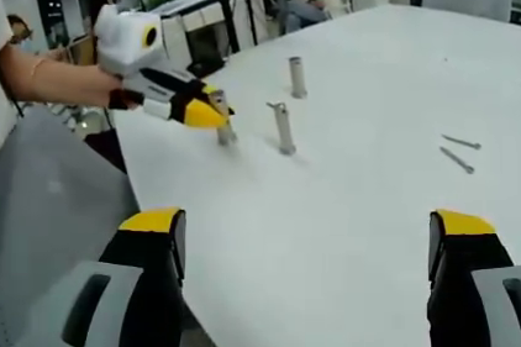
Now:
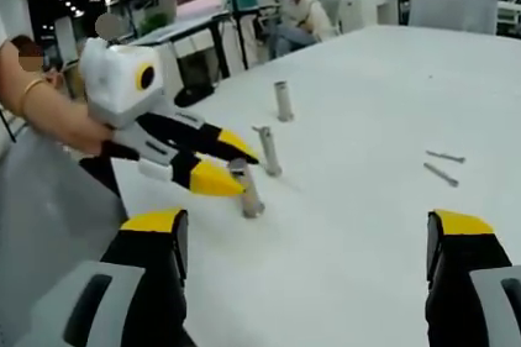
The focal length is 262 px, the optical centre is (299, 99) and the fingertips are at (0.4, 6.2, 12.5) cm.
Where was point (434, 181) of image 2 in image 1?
[450, 167]
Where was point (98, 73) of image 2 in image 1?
[110, 32]
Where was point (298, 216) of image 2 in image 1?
[310, 196]
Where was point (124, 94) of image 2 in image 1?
[132, 48]
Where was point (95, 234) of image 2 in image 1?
[101, 212]
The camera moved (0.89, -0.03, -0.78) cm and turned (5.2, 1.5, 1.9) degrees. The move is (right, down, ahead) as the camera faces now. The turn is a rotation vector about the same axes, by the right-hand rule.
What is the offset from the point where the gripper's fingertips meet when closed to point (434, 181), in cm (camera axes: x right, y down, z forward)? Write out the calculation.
Match in image 1: (450, 167)
Lens distortion: too large to triangulate
Depth by eye ≈ 25.1 cm
Right of the camera ≈ 14.9 cm
Down from the camera ≈ 9.0 cm
From the fingertips = (right, down, depth) - fingertips = (14.9, 9.0, 25.1) - (0.4, 6.2, 12.5) = (14.5, 2.8, 12.6) cm
Between the fingers? no
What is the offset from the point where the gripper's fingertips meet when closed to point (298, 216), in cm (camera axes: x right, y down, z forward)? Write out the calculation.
Match in image 1: (310, 196)
Lens distortion: small
With the camera's turn undone = (310, 196) rotated by (-5.2, -1.5, -1.9) degrees = (307, 224)
Parallax in x = 307 - 298 = 9 px, too small to triangulate
Depth by eye ≈ 24.4 cm
Right of the camera ≈ -0.1 cm
Down from the camera ≈ 11.7 cm
From the fingertips = (right, down, depth) - fingertips = (-0.1, 11.7, 24.4) - (0.4, 6.2, 12.5) = (-0.5, 5.5, 11.9) cm
Between the fingers? no
